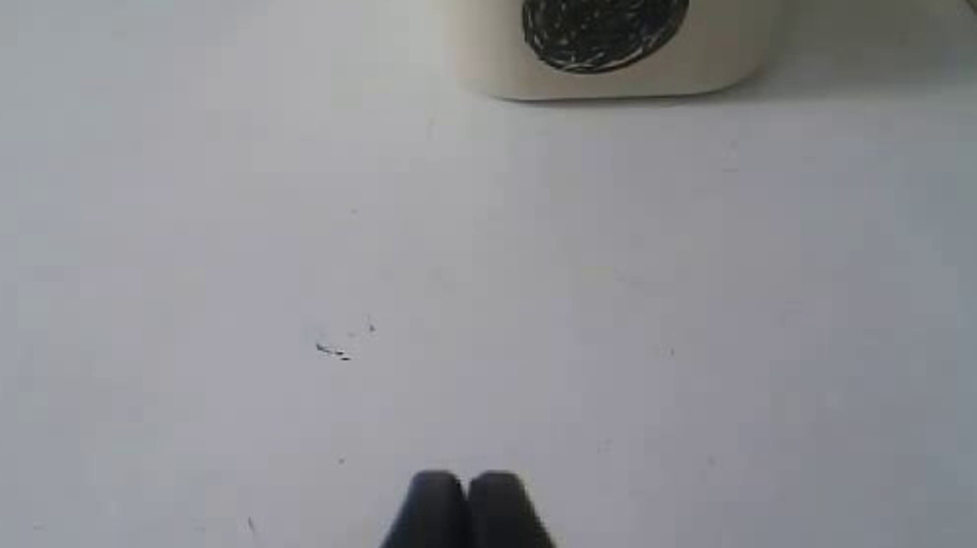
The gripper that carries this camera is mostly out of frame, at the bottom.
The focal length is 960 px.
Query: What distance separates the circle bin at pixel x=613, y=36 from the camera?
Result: approximately 0.374m
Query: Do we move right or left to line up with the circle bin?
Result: right
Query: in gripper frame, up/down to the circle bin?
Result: 0.031m up
